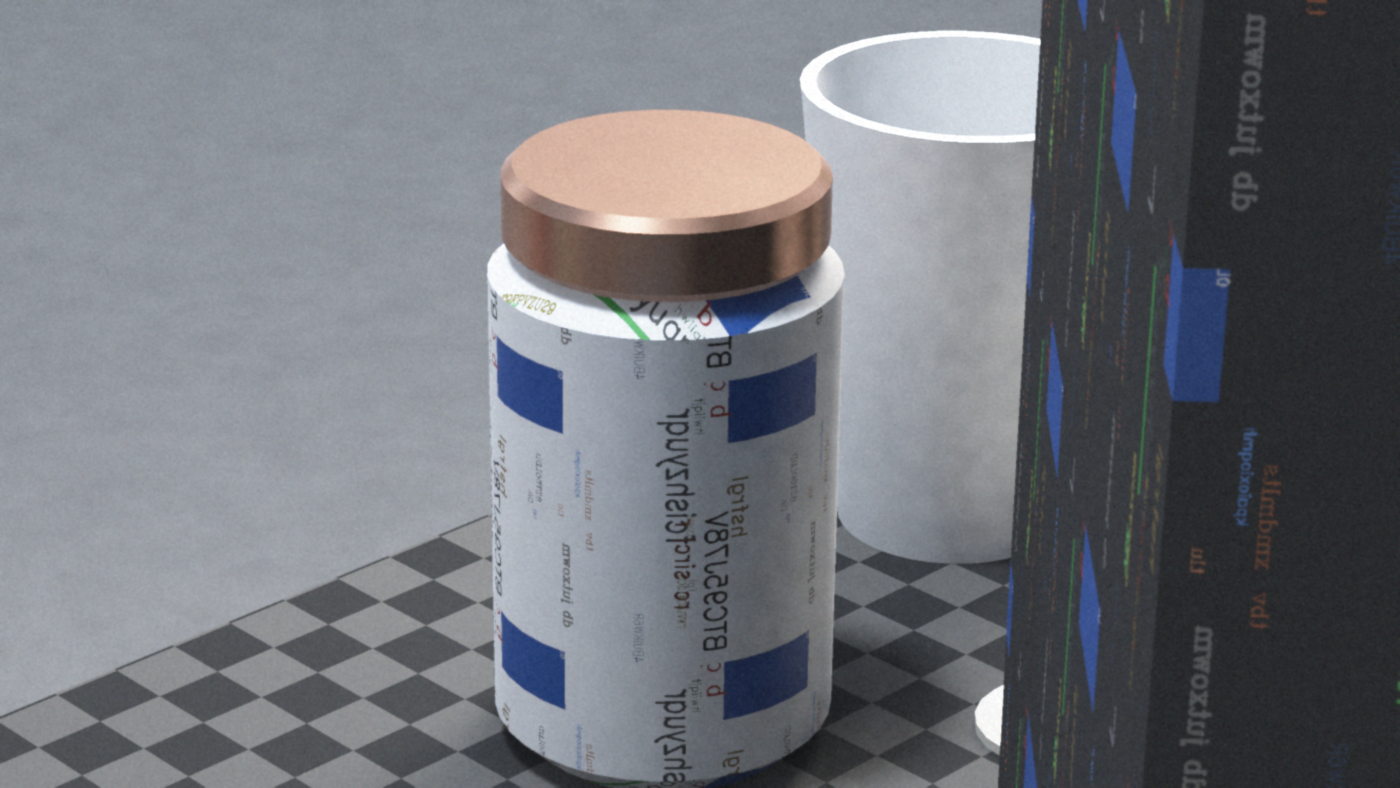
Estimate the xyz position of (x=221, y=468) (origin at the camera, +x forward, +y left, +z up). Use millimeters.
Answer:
(2868, 423, -66)

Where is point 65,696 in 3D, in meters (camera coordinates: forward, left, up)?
(0.614, 0.120, -0.057)

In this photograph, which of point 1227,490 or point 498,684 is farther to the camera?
point 498,684

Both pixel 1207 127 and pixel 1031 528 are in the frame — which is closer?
pixel 1207 127

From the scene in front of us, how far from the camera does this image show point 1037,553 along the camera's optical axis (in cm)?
50.5

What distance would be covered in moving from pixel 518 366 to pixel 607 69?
3.33 m

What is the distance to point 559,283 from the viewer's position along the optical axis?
54.8 centimetres

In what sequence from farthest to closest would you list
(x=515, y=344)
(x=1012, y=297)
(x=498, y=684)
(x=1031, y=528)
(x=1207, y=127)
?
(x=1012, y=297) > (x=498, y=684) > (x=515, y=344) > (x=1031, y=528) > (x=1207, y=127)

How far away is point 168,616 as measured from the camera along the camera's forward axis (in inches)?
103.09

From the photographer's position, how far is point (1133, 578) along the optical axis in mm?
367

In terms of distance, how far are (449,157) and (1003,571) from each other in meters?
2.96

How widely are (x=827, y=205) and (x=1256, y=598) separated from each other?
0.732 ft

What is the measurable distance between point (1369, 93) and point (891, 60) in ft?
1.18

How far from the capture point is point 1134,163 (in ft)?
1.24

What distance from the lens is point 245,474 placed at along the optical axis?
285.7 centimetres

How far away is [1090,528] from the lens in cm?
42.0

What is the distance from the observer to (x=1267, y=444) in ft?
1.10
